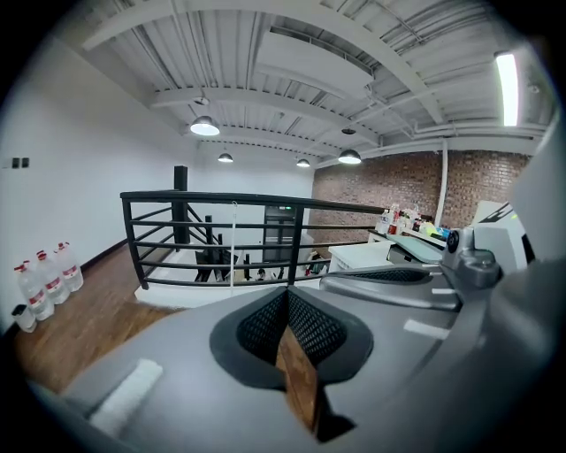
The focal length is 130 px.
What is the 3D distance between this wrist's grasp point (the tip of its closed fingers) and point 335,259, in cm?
65.4

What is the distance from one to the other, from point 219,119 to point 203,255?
3.863 m

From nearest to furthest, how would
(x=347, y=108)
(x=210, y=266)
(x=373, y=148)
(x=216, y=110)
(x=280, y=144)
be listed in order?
1. (x=210, y=266)
2. (x=347, y=108)
3. (x=216, y=110)
4. (x=373, y=148)
5. (x=280, y=144)

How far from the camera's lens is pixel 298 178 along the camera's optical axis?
258.55 inches

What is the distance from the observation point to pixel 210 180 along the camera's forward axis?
5.294 meters

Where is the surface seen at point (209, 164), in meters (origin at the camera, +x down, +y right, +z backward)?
(-2.598, -3.280, -5.118)

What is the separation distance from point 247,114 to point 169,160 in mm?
2469

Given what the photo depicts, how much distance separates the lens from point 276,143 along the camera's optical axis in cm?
531.0

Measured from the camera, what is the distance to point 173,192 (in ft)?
2.515

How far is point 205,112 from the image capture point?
262.9cm

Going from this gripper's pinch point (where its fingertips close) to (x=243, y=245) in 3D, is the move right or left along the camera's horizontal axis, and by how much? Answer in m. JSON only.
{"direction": "left", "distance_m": 0.331}

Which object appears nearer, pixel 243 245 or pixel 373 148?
pixel 243 245

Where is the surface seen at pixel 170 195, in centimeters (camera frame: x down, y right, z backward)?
(-19.3, -80.1, -76.3)

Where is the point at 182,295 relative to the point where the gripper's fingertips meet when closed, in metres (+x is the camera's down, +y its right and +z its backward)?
(0.595, -0.925, -0.841)

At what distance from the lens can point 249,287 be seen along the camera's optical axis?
1.196 m

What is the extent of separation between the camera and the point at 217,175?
5.364m

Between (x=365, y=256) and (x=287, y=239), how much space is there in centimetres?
692.3

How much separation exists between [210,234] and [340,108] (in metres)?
4.409

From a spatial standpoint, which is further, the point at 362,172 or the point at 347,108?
the point at 362,172

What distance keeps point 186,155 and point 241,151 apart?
243.3 cm

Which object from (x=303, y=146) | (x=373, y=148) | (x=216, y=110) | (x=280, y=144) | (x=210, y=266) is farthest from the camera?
(x=280, y=144)

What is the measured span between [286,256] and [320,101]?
7.028 m

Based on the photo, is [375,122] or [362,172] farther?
[362,172]

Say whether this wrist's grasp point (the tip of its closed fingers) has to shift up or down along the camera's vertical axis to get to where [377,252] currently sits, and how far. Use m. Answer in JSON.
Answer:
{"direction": "down", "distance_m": 0.111}

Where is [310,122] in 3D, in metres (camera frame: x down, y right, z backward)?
(-2.830, 0.744, -3.187)

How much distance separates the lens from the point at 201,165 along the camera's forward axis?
501.6 cm

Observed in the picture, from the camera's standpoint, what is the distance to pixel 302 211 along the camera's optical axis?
1.068 metres
